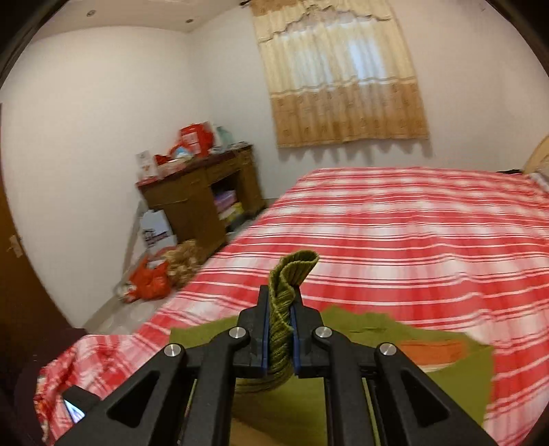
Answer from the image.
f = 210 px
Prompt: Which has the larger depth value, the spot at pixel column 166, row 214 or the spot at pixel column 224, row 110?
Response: the spot at pixel column 224, row 110

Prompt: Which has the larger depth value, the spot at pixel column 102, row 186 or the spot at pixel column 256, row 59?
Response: the spot at pixel column 256, row 59

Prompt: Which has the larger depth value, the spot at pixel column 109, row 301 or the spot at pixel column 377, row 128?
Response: the spot at pixel column 377, row 128

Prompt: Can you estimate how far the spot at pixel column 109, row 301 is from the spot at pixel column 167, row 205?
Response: ~94 cm

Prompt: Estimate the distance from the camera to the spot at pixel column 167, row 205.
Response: ~148 cm

